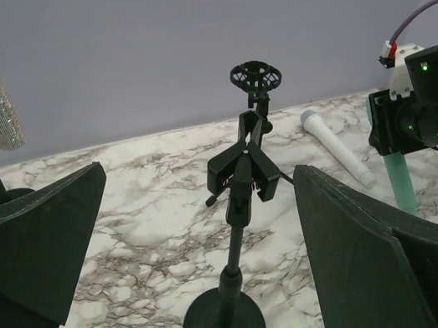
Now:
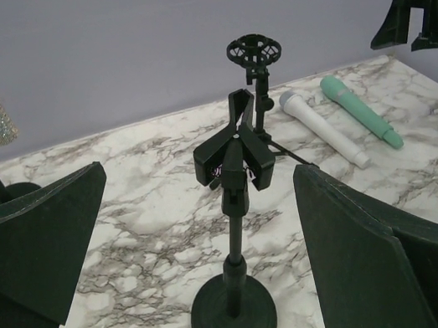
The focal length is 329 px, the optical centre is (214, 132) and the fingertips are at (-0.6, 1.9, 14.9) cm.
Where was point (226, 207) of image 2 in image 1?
[230, 217]
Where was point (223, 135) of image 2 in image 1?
[234, 150]
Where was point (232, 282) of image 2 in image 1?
[227, 293]
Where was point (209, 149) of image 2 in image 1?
[221, 162]
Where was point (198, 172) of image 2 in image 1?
[211, 182]
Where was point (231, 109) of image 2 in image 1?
[241, 127]
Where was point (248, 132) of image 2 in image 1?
[256, 149]
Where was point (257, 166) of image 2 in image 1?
[264, 179]
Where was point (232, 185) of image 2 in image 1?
[239, 195]
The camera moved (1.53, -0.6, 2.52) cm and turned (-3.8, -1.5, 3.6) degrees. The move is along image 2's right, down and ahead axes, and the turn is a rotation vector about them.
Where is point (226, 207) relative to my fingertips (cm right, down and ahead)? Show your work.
Same point in image 1: (230, 217)
Lens distortion: small
Without the rotation = (230, 217) rotated by (3.8, 1.5, -3.6) degrees = (243, 193)
Parallax in x = 243 - 226 = 17 px
Pixels from centre = 243 - 214 = 29 px
Depth = (focal length · move right - pixels from centre · move ahead) / parallax = (329 · 1.53 - 29 · 2.52) / 17 = (503.37 - 73.08) / 17 = 430.29 / 17 = 25.3 cm
Right of the camera = (x - centre x) · depth / focal length = (226 - 214) · 25.3 / 329 = 0.9 cm
Down from the camera = (y - centre y) · depth / focal length = (207 - 132) · 25.3 / 329 = 5.8 cm
Offset = (right, down, depth) - fingertips = (0.9, 5.8, 25.3) - (-0.6, 1.9, 14.9) = (1.5, 3.9, 10.4) cm
Between the fingers? no
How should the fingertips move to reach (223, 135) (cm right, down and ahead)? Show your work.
Same point in image 1: (234, 150)
Lens distortion: small
Without the rotation = (234, 150) rotated by (3.8, 1.5, -3.6) degrees = (243, 127)
Parallax in x = 243 - 223 = 20 px
Pixels from centre = 243 - 214 = 29 px
Depth = (focal length · move right - pixels from centre · move ahead) / parallax = (329 · 1.53 - 29 · 2.52) / 20 = (503.37 - 73.08) / 20 = 430.29 / 20 = 21.5 cm
Right of the camera = (x - centre x) · depth / focal length = (223 - 214) · 21.5 / 329 = 0.6 cm
Down from the camera = (y - centre y) · depth / focal length = (135 - 132) · 21.5 / 329 = 0.2 cm
Offset = (right, down, depth) - fingertips = (0.6, 0.2, 21.5) - (-0.6, 1.9, 14.9) = (1.2, -1.7, 6.6) cm
Between the fingers? no
